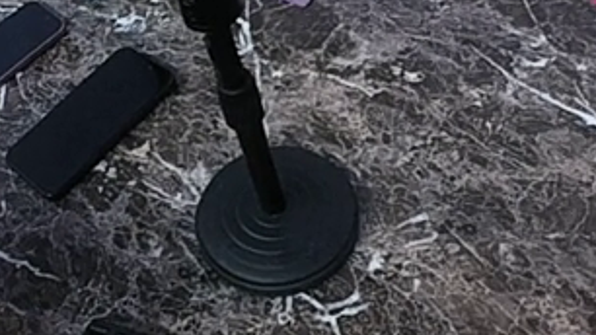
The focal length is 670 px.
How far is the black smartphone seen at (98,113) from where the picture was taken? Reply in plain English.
The camera is separated from the black smartphone seen at (98,113) by 53.9 centimeters.
